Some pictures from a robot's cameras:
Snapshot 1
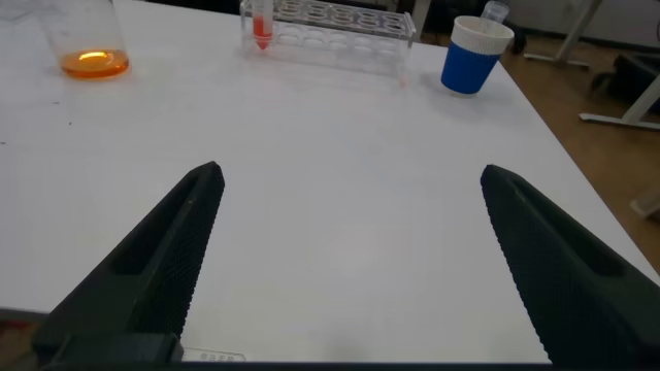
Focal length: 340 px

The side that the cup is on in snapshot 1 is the right.
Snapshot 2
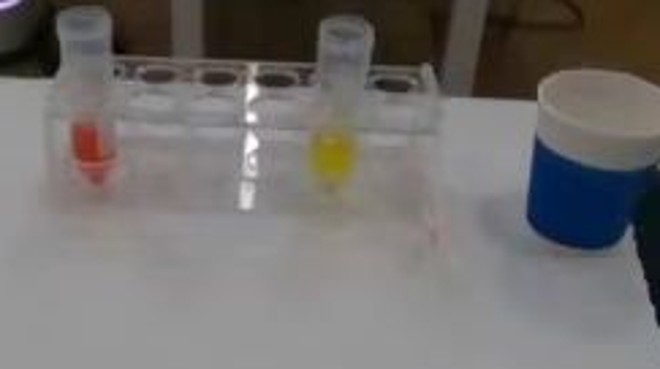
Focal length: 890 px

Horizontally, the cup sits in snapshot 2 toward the right.
